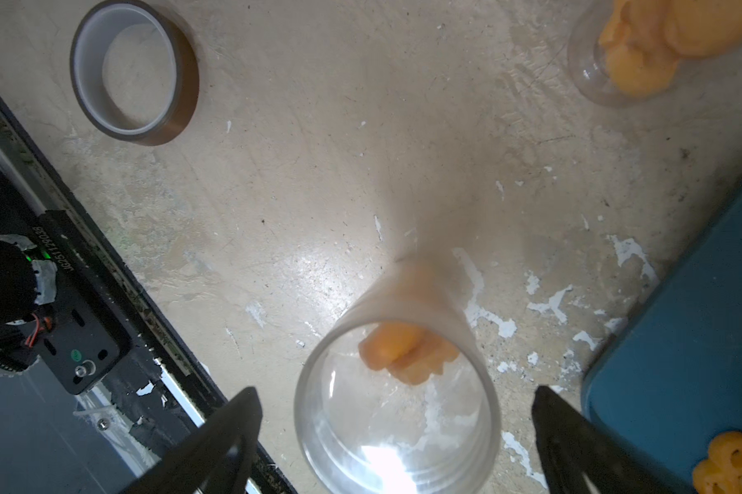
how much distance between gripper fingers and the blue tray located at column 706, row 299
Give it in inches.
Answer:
9 in.
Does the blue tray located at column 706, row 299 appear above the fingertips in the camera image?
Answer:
Yes.
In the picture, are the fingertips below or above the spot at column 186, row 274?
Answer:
Below.
